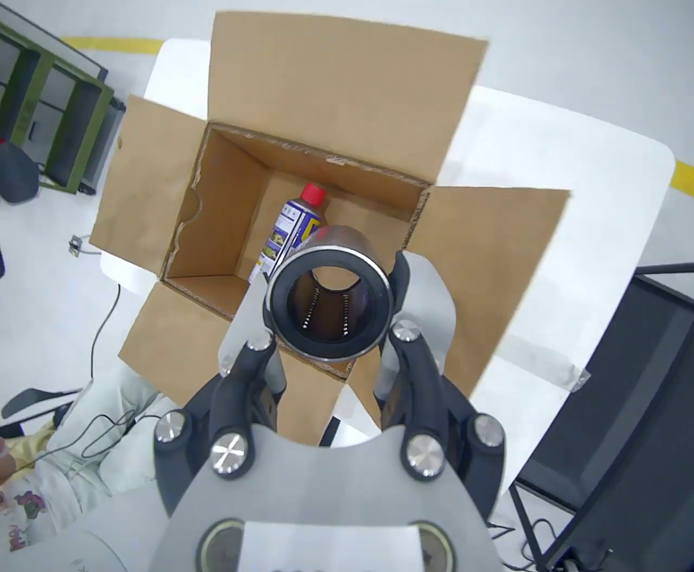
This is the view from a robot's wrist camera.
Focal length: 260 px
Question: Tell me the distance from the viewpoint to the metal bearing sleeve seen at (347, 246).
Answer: 96 mm.

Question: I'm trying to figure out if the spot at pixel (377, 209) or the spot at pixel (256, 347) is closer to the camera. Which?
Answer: The spot at pixel (256, 347).

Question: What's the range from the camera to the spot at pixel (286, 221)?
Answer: 402 mm.

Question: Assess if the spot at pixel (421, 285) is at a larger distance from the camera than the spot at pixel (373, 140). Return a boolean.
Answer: False

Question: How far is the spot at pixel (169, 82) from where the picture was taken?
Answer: 546 mm.

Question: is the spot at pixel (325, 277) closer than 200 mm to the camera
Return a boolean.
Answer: False

